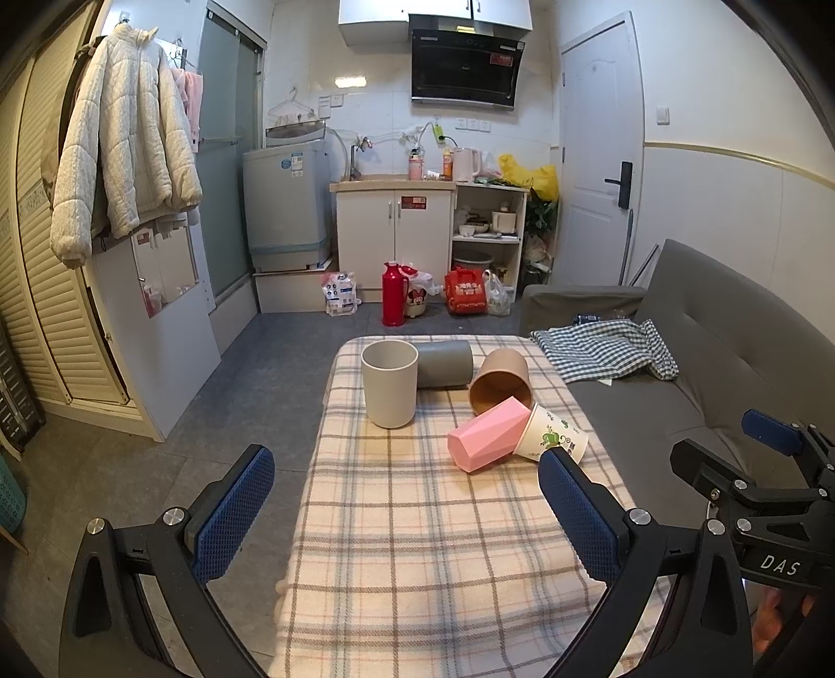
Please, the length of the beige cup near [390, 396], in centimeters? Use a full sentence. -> Measured end to end, the beige cup near [390, 396] is approximately 11.8cm.
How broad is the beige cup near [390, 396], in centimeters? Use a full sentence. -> From the image, the width of the beige cup near [390, 396] is estimated at 6.7cm.
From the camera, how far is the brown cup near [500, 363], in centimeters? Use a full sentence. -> The distance from the camera to the brown cup near [500, 363] is 42.5cm.
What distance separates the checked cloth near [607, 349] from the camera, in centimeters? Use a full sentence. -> The depth of the checked cloth near [607, 349] is 91.9cm.
